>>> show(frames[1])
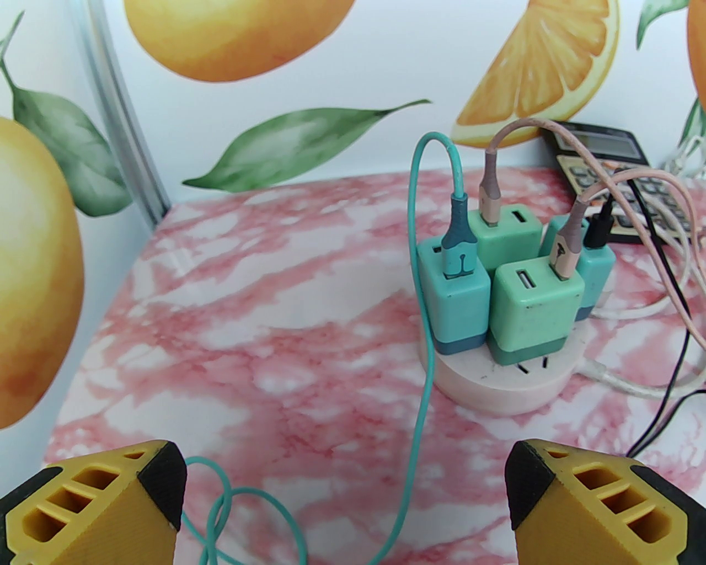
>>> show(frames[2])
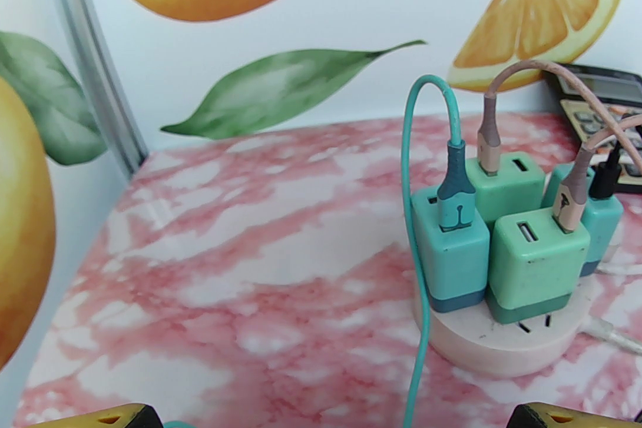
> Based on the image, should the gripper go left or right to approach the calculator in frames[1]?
right
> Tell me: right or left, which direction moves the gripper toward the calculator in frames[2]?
right
